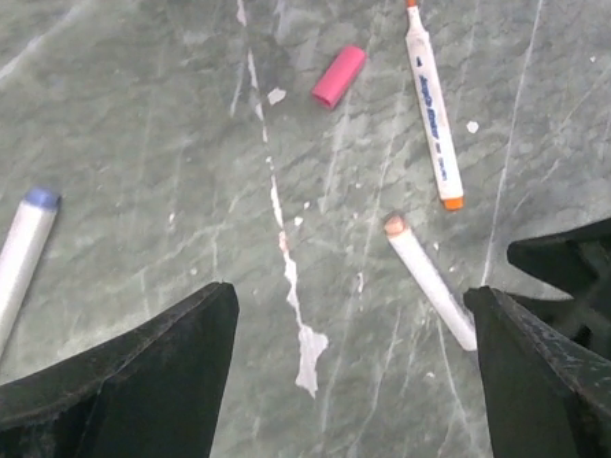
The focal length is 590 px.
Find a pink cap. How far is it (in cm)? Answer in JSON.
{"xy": [330, 88], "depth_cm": 27.8}
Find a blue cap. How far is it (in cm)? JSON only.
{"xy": [40, 198], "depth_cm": 23.0}
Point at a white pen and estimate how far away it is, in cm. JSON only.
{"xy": [426, 84], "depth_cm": 30.3}
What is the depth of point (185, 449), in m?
0.112
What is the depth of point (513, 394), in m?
0.108
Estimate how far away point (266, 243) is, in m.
0.284
